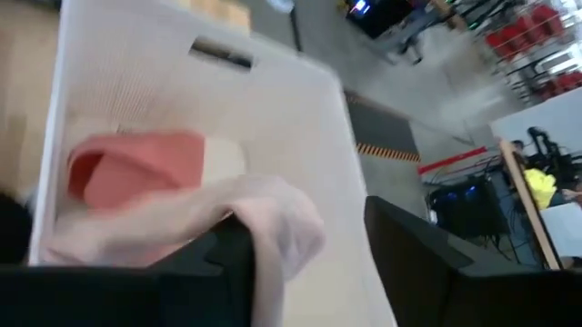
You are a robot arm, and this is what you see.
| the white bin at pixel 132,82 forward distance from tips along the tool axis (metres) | 0.25 |
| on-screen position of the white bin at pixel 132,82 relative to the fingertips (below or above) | above |
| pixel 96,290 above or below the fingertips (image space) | below |
